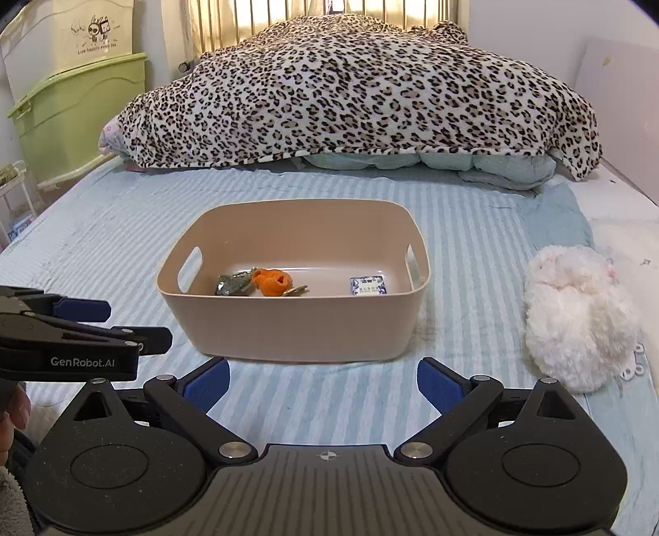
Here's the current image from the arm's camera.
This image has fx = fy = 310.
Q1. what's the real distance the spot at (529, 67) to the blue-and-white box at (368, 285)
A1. Around 70.3 centimeters

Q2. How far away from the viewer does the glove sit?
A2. No glove visible

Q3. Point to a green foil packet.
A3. (233, 285)

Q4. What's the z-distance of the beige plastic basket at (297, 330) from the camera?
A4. Around 30.3 centimeters

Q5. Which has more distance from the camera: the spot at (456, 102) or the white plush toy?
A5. The spot at (456, 102)

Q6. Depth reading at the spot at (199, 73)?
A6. Around 71.5 centimeters

